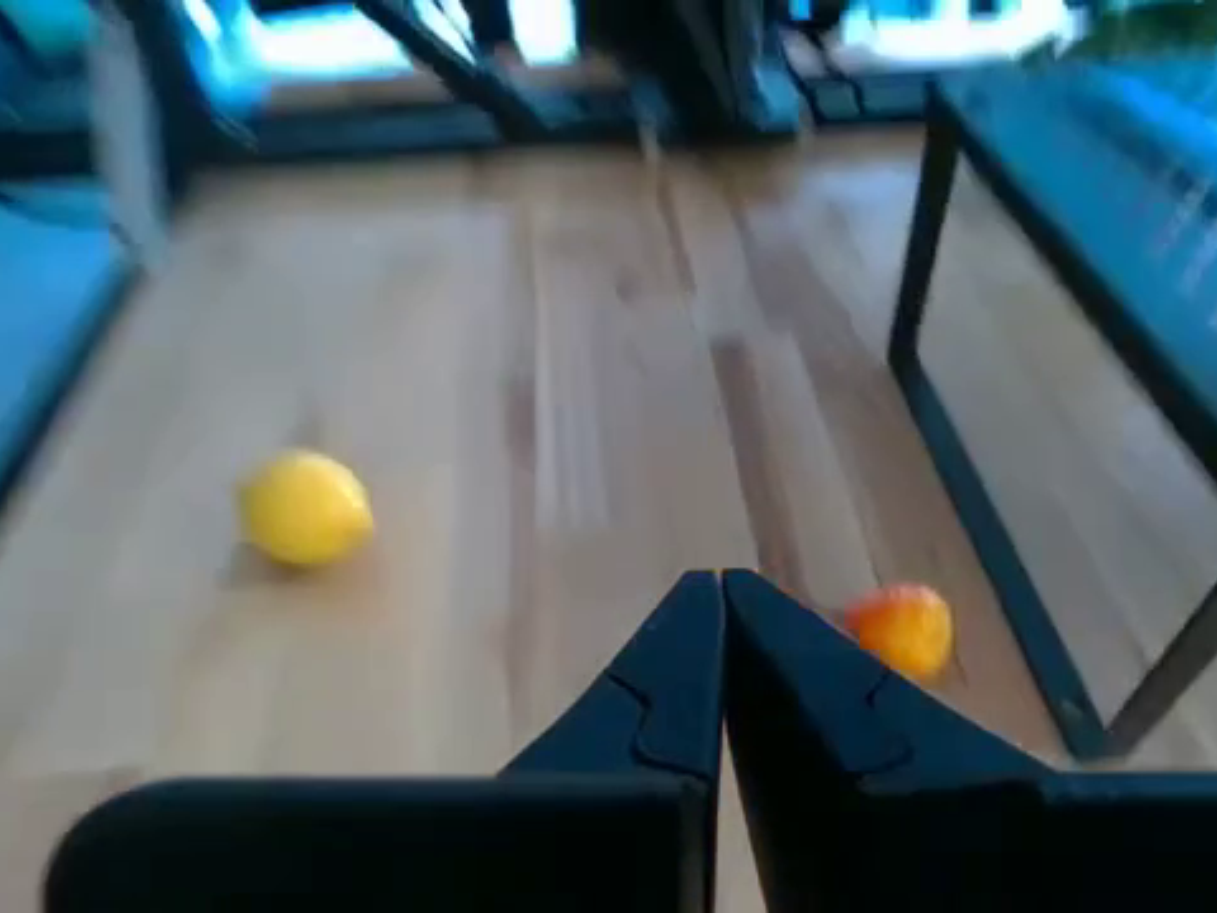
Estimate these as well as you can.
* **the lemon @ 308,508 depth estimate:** 308 mm.
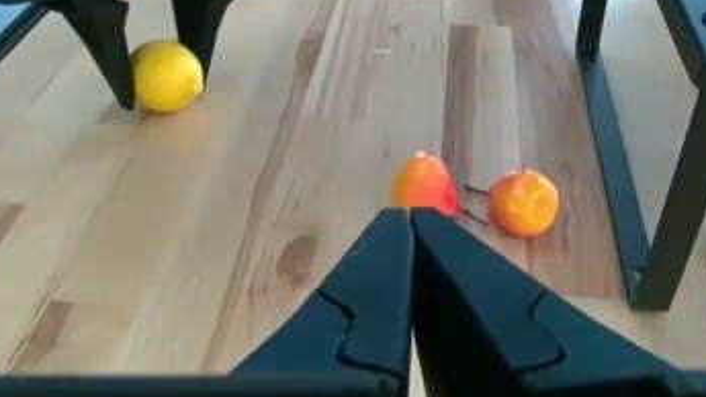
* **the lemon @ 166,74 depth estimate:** 394 mm.
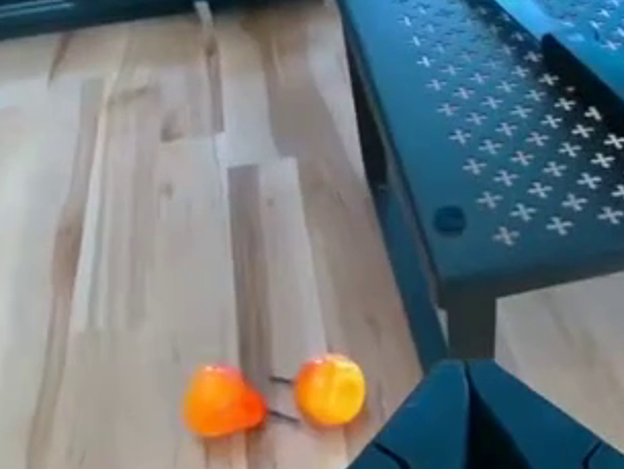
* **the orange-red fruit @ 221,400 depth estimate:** 289 mm.
